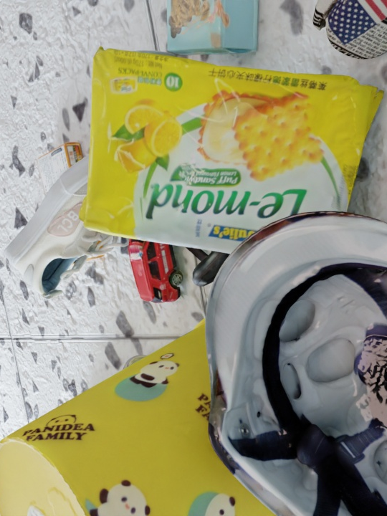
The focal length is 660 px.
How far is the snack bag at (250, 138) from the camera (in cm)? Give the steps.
Edges: (89, 141), (356, 174)
True size: about 22.8 cm
Size in the image = sqrt((356 - 89)^2 + (174 - 141)^2) = 269 px
Distance = focal length * true size / size in the image = 660 * 22.8 / 269 = 55.9 cm
